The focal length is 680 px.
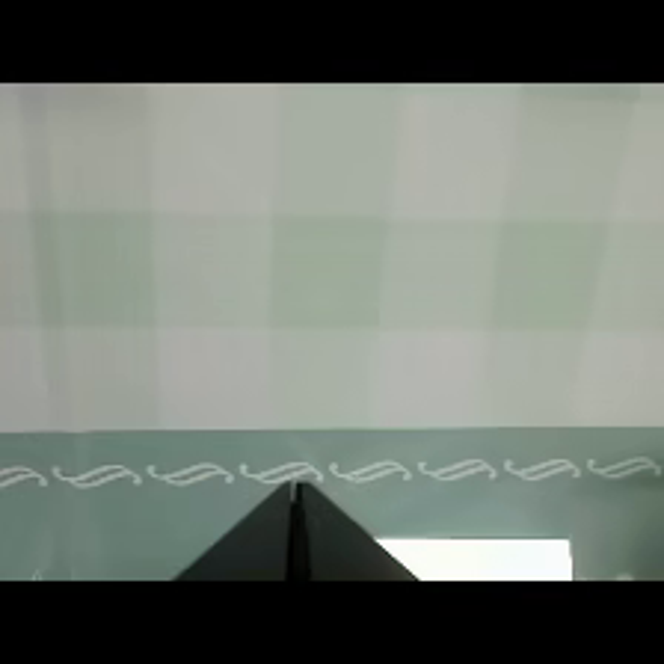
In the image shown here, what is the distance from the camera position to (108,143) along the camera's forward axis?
0.23 meters

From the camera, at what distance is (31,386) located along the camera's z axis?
25.8 cm

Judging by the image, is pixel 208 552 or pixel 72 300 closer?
pixel 208 552

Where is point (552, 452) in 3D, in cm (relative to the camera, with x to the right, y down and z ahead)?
(11.4, 3.6, 29.3)

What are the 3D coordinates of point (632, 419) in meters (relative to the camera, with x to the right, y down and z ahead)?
(0.147, 0.022, 0.291)

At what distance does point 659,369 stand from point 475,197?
11.0cm

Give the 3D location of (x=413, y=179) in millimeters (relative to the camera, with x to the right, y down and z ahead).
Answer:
(46, -69, 248)

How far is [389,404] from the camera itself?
0.911 ft

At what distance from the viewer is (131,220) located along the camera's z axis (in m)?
0.24

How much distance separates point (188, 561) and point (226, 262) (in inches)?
5.20

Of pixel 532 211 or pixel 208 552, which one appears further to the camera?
pixel 532 211

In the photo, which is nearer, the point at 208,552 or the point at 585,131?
the point at 208,552

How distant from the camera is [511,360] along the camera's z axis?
0.904 feet

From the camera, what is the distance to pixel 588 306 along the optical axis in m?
0.27

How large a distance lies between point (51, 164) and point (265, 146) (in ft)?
0.24

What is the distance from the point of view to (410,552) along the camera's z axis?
304 mm

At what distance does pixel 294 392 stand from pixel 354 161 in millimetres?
91

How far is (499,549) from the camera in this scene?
30.8 cm

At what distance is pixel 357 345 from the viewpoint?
267mm

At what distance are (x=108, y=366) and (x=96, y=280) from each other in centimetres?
3.3
